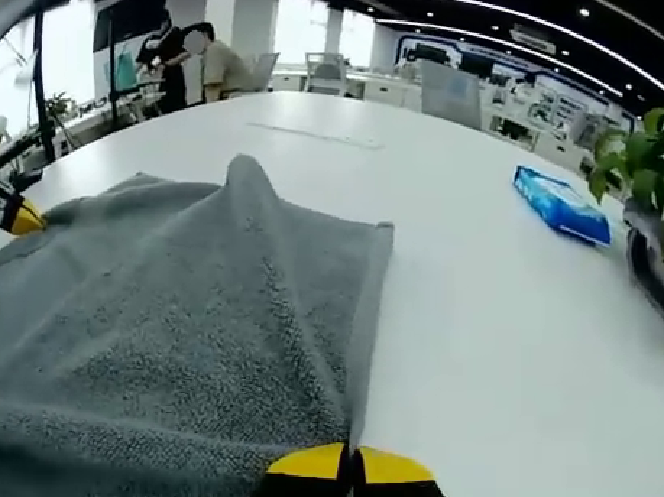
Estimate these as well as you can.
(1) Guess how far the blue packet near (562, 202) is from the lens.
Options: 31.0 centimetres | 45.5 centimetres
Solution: 31.0 centimetres
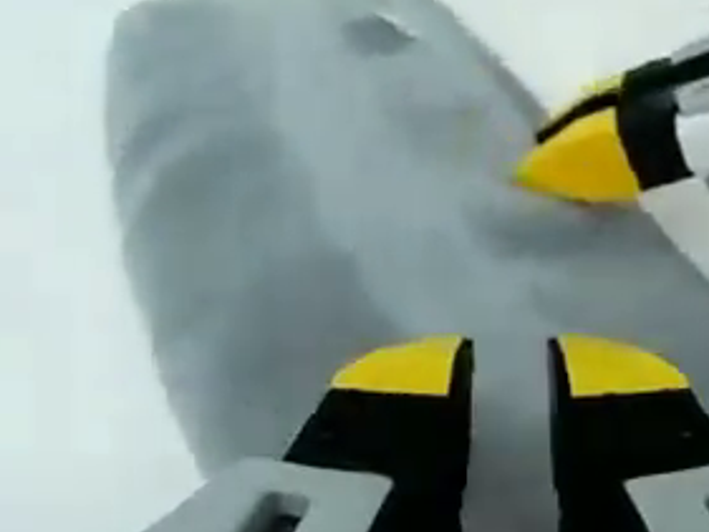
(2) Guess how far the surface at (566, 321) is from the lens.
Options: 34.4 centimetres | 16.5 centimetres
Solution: 16.5 centimetres
